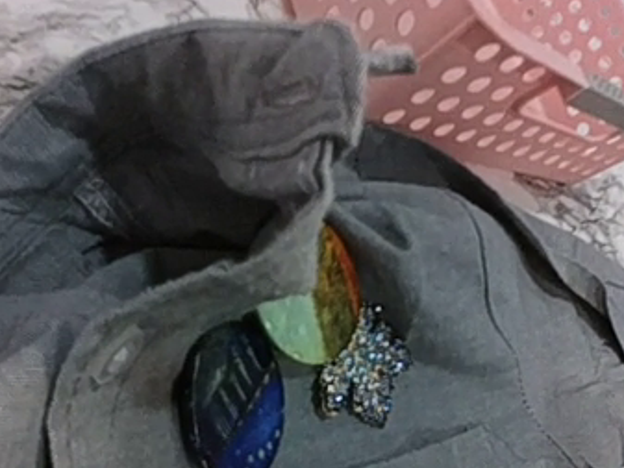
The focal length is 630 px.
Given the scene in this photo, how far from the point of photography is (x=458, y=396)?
21.5 cm

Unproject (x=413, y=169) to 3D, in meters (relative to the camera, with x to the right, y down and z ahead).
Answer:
(0.040, -0.026, 0.244)

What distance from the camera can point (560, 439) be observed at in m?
0.24

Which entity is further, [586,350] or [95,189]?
[586,350]

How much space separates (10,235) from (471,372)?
0.529ft

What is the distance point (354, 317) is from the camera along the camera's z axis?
190 mm

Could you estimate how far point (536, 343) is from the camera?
0.845 ft

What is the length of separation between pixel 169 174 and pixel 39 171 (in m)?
0.03

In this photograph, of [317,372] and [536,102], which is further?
[536,102]

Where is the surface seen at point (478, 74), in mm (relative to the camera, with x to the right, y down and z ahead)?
(59, -57, 216)

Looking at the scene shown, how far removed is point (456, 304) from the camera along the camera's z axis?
215mm

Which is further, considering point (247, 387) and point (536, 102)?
point (536, 102)

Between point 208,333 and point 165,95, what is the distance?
0.06 meters

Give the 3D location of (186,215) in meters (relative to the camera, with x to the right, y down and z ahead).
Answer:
(-0.031, -0.005, 0.155)

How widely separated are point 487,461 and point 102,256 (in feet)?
0.48

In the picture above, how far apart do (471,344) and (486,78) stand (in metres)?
0.10

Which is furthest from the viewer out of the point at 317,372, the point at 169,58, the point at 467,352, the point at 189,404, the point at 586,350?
the point at 586,350

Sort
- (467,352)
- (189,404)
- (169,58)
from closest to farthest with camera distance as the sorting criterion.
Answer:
(169,58)
(189,404)
(467,352)

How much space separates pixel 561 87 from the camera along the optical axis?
0.721 ft

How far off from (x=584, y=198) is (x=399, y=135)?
7.39 inches

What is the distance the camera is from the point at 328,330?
0.18m

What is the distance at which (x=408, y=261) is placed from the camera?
196 mm

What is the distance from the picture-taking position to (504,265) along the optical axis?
246 millimetres
